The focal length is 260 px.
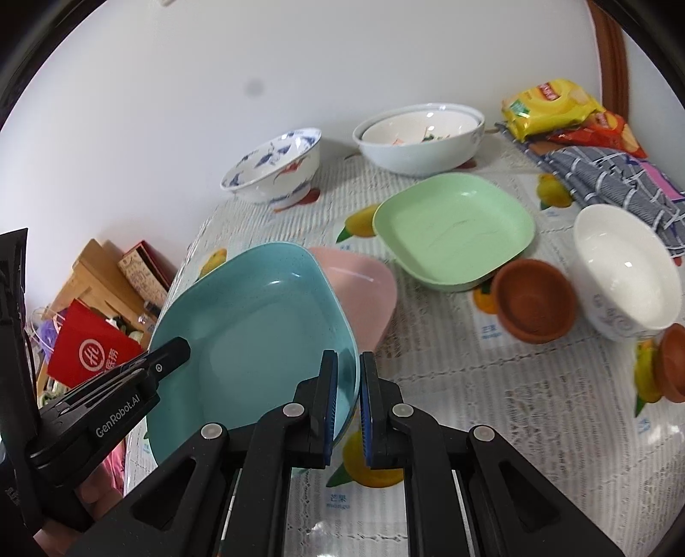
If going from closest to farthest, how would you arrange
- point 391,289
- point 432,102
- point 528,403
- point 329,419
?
point 329,419 < point 528,403 < point 391,289 < point 432,102

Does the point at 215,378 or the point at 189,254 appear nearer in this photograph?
the point at 215,378

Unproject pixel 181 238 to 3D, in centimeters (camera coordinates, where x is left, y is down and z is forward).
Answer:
(45.3, -14.6, 60.8)

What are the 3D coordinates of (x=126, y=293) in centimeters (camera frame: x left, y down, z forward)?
(72.1, 0.3, 63.5)

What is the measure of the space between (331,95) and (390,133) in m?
0.130

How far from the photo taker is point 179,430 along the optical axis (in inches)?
5.27

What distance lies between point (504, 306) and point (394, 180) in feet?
0.838

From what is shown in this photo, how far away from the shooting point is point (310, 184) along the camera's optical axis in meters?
0.414

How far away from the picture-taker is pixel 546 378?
0.481ft

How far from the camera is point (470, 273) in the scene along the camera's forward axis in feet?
0.729

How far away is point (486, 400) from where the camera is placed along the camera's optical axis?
0.515 feet

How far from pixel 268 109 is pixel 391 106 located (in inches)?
8.92

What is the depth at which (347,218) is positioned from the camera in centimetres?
31.2

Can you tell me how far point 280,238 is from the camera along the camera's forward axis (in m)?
0.353

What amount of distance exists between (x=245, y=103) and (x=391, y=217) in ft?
1.233

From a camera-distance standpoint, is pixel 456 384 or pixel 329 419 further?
pixel 456 384

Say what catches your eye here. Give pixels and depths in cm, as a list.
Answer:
- table [535,407]: 13.8 cm

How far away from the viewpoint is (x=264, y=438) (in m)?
0.063
